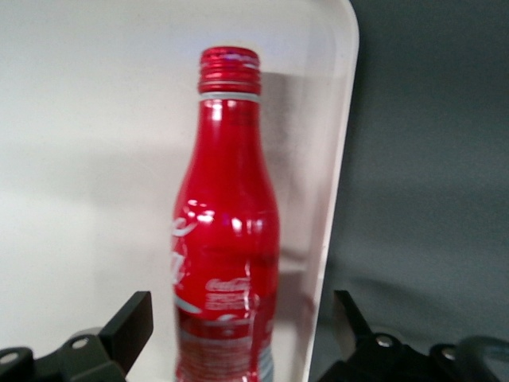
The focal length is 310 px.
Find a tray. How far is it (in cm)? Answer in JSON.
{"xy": [96, 119], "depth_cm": 19.8}
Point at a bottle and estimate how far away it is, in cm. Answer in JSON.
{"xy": [231, 239], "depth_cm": 13.5}
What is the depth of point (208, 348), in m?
0.140
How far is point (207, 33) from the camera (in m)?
0.181
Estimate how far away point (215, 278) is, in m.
0.136
